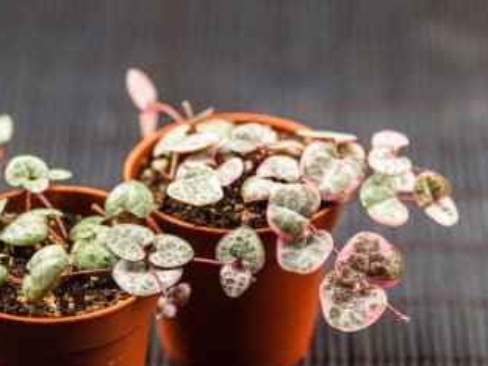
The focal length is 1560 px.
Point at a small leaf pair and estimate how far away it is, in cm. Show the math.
Pixel: (357, 285)
Edge pixels: (337, 329), (383, 238)
Size in the image = √((383 - 337)² + (329 - 238)²) = 102 px
Real size ≈ 2.6 cm
Distance from the camera = focal length · real size / size in the image = 1560 · 2.6 / 102 = 39.8 cm
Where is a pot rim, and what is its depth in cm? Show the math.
Pixel: (229, 116)
Edge pixels: (122, 177), (307, 127)
Size in the image = √((307 - 122)² + (177 - 127)²) = 192 px
Real size ≈ 5.5 cm
Distance from the camera = focal length · real size / size in the image = 1560 · 5.5 / 192 = 44.7 cm
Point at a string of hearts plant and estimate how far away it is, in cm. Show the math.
Pixel: (294, 197)
Edge pixels: (141, 129), (401, 254)
Size in the image = √((401 - 141)² + (254 - 129)²) = 288 px
Real size ≈ 7.7 cm
Distance from the camera = focal length · real size / size in the image = 1560 · 7.7 / 288 = 41.7 cm
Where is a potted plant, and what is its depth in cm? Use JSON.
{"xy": [53, 304], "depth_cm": 40.7}
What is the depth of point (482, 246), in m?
0.514
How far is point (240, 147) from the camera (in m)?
0.430
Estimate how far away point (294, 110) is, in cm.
57.1
